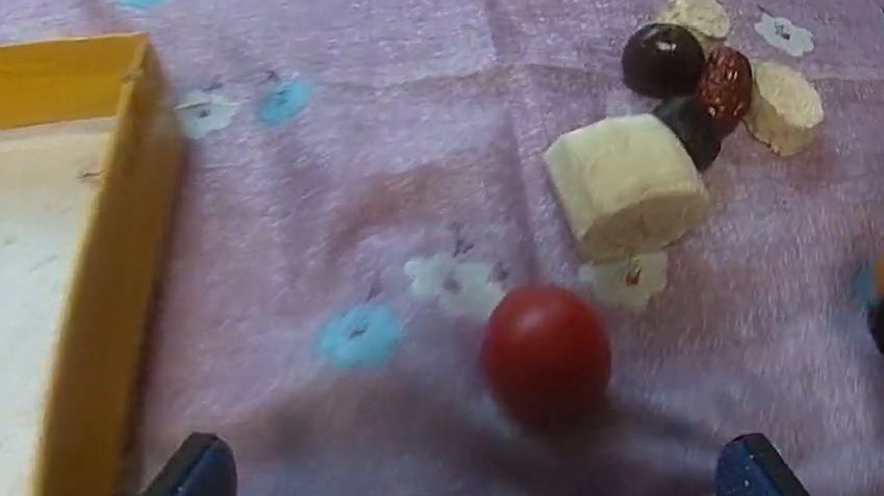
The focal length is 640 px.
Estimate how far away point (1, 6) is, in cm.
23.4
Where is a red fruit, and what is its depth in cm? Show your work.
Pixel: (547, 351)
Endpoints: (545, 284), (545, 429)
Apparent span = 429 - 284 = 145 px
Real span ≈ 3.3 cm
Depth = focal length * real span / apparent span = 640 * 3.3 / 145 = 14.6 cm
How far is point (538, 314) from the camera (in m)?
0.139
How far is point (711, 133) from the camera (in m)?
0.185
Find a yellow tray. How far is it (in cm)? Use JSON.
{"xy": [99, 263], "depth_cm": 13.2}
